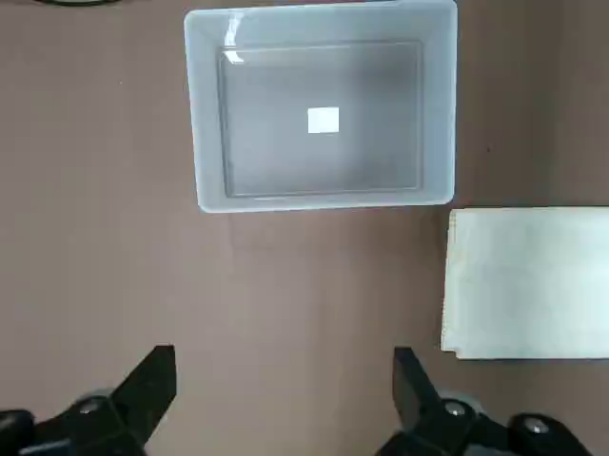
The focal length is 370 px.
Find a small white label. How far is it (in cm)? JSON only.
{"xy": [322, 118], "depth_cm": 54.9}
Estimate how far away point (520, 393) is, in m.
0.606
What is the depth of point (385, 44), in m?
0.530
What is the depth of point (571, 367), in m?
0.598
